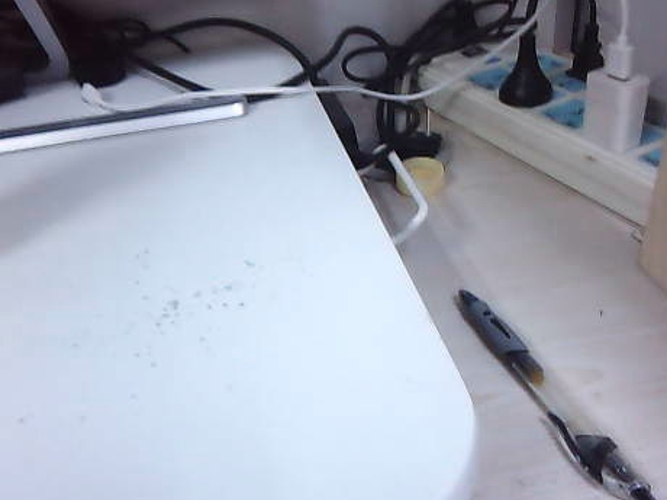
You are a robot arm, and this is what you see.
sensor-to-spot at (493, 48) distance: 53.6 cm
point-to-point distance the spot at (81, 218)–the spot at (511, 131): 27.8 cm
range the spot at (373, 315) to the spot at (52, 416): 11.7 cm
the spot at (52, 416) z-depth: 22.6 cm
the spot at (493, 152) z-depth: 47.0 cm
